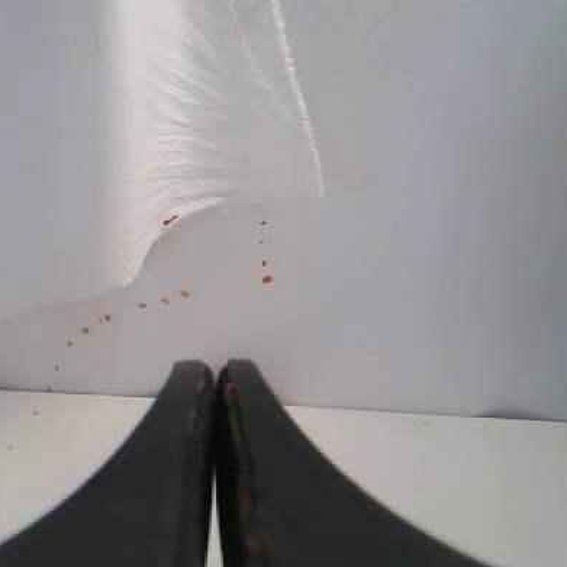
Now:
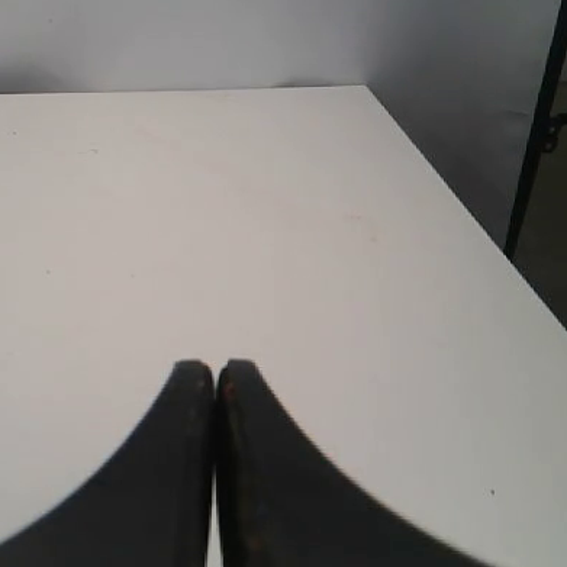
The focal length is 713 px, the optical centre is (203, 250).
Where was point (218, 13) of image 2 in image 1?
[423, 349]
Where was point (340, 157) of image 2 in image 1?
[553, 541]
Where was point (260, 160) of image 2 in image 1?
[464, 535]
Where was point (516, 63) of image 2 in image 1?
out of view
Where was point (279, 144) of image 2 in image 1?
[484, 510]
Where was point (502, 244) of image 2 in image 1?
out of view
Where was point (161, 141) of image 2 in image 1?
hidden
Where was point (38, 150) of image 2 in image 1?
hidden
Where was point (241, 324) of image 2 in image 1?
out of view
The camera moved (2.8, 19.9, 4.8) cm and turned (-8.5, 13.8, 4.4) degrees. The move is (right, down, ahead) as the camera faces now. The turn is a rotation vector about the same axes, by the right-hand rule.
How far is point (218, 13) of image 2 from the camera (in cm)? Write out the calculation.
Match in image 1: (423, 349)
Lens distortion: small
With the camera's turn undone = (423, 349) rotated by (8.5, -13.8, -4.4) degrees = (246, 230)
Parallax in y = 230 − 13 = 217 px
Pixels from centre = 230 − 250 = -20 px
Depth = (focal length × move down − pixels from centre × move ahead) ÷ parallax = (713 × 19.9 − (-20) × 4.8) ÷ 217 = (14188.7 − (-96)) ÷ 217 = 14284.7 ÷ 217 = 65.8 cm
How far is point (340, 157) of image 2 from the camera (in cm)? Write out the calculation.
Match in image 1: (553, 541)
Lens distortion: small
With the camera's turn undone = (553, 541) rotated by (8.5, -13.8, -4.4) degrees = (363, 388)
Parallax in y = 388 − 157 = 231 px
Pixels from centre = 388 − 250 = 138 px
Depth = (focal length × move down − pixels from centre × move ahead) ÷ parallax = (713 × 19.9 − 138 × 4.8) ÷ 231 = (14188.7 − 662.4) ÷ 231 = 13526.3 ÷ 231 = 58.6 cm
